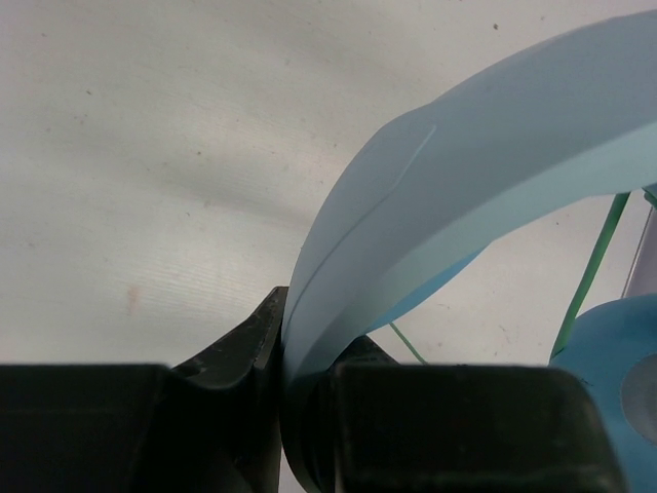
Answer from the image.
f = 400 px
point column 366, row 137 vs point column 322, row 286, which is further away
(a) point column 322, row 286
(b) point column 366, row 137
b
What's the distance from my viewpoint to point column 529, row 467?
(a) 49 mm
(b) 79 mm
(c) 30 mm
c
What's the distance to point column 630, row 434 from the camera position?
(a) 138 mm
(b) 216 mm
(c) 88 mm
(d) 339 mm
a
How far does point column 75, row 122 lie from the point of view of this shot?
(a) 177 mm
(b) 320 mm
b
